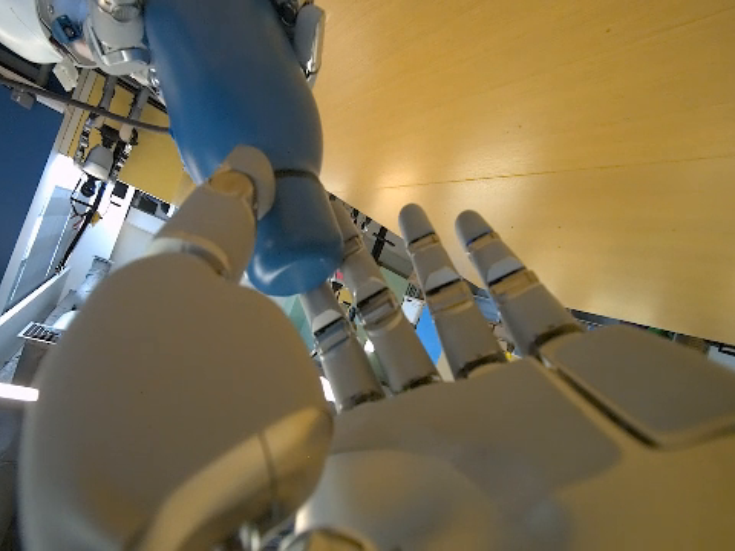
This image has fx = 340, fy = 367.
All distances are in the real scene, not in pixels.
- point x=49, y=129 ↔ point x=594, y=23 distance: 4.987m.
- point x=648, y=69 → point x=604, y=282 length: 0.720m.
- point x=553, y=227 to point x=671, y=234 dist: 0.189m.
